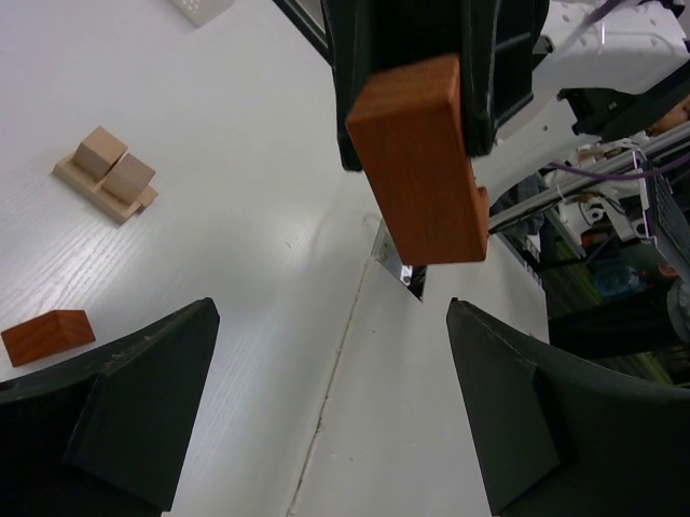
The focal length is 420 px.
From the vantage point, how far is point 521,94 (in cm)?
16.9

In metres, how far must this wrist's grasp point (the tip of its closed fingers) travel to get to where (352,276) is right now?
0.478

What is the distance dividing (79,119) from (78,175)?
76 millimetres

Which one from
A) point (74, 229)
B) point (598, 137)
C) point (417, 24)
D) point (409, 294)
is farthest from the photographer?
point (409, 294)

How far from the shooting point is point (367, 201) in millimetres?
730

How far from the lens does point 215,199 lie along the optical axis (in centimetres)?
50.4

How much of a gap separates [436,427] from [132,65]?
0.627 m

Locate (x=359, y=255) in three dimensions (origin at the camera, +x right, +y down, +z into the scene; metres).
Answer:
(0.016, -0.005, 0.658)

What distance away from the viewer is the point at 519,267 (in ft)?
3.663

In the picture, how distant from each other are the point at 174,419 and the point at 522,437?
0.089 m

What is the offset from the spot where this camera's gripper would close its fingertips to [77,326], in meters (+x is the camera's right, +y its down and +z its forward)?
(-0.213, 0.036, 0.189)

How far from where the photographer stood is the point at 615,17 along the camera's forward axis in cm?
33.4

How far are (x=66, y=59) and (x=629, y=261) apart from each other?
14.932ft

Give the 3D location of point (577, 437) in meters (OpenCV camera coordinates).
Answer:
(0.036, 0.028, 0.067)

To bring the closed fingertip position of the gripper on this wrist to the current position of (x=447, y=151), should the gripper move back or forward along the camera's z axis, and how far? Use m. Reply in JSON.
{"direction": "back", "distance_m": 0.034}

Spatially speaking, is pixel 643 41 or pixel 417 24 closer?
pixel 417 24

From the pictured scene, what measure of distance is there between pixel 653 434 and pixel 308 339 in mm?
488

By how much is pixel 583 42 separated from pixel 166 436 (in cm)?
36.9

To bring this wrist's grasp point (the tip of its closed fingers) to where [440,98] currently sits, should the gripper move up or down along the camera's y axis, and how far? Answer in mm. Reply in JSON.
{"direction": "up", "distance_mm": 59}

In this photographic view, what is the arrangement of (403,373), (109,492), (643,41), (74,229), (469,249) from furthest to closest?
1. (403,373)
2. (74,229)
3. (643,41)
4. (469,249)
5. (109,492)

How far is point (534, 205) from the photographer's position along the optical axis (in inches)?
38.39

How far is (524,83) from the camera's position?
167 millimetres

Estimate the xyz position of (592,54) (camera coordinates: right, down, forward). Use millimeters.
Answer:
(189, -159, 325)

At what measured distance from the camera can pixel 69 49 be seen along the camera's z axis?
444mm

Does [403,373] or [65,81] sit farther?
[403,373]

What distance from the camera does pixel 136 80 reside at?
0.489 meters

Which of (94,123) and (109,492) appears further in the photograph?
(94,123)
